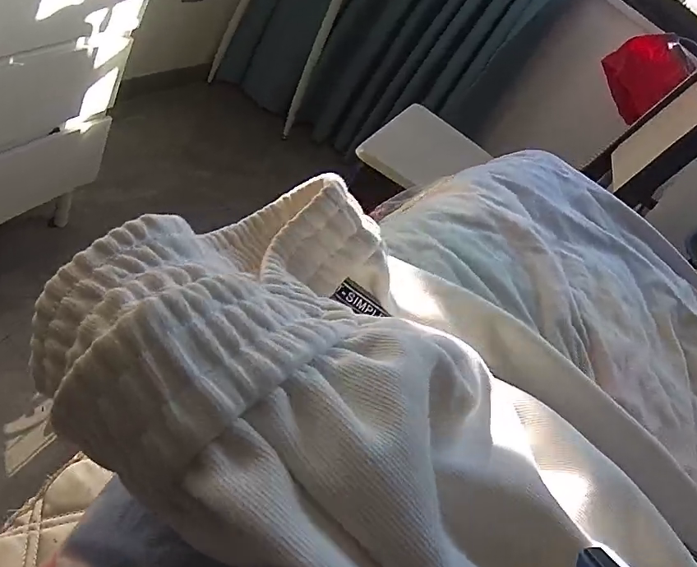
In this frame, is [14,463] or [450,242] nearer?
[450,242]

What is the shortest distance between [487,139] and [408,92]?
286 mm

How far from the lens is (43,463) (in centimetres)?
88.9

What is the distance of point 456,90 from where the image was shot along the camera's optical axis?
1744mm

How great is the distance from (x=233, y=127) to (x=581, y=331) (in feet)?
5.230

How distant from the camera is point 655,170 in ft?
3.106

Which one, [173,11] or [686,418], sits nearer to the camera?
[686,418]

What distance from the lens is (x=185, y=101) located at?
1.871m

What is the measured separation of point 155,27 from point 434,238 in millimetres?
1498

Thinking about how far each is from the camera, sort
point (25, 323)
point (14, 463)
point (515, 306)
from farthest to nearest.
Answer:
1. point (25, 323)
2. point (14, 463)
3. point (515, 306)

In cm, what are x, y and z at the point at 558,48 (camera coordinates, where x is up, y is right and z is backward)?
(71.0, 56.8, -163.2)

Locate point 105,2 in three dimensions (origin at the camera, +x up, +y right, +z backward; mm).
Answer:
(490, -426, -913)

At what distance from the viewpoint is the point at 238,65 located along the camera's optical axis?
201.3 centimetres

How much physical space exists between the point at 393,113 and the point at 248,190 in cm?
51.5

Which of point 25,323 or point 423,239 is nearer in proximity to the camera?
point 423,239

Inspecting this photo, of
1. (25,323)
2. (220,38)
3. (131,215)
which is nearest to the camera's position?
(25,323)

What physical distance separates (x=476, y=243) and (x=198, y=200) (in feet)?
3.806

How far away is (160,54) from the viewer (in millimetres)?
1733

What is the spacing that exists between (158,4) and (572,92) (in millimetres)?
1207

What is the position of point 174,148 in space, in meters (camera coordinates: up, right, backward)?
(0.392, -0.496, -1.670)

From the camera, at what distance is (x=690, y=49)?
1342 mm

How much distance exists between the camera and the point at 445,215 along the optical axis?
0.521 metres

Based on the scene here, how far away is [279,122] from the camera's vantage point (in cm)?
201.7
